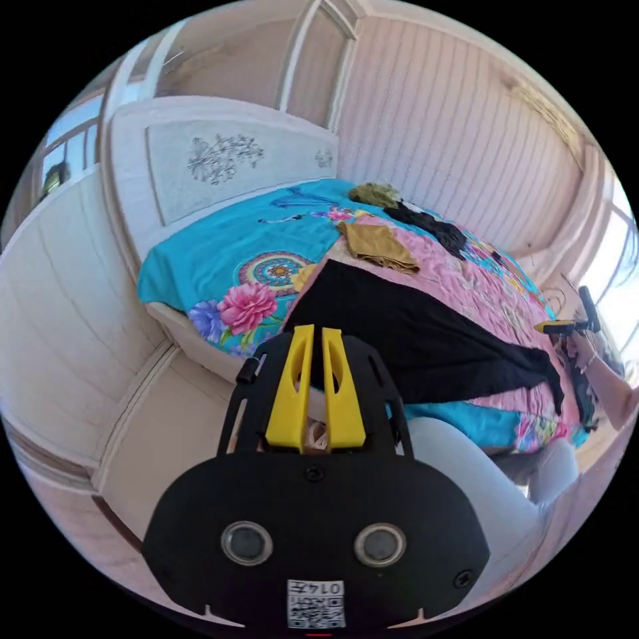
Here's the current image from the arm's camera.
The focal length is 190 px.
Input: How much farther from the camera is the bed at (199,249) than the black long pants at (426,339)?
A: 6.8 cm
B: 11.2 cm
C: 4.1 cm
D: 18.5 cm
Output: B
Input: I need to know: is the folded mustard garment at (377,242) over 130 cm from the camera?
A: No
B: Yes
Output: A
Input: What distance is the spot at pixel (171,359) from the camera at?
A: 95.2 cm
B: 176.4 cm
C: 51.3 cm
D: 327.1 cm
Output: A
Input: Is it more than 440 cm from the camera to the spot at pixel (438,208)?
A: Yes
B: No
Output: B
Input: If I drew a straight line from the folded mustard garment at (377,242) to the bed at (199,249), how long would it be?
A: 70.1 cm
B: 48.8 cm
C: 100.8 cm
Output: A
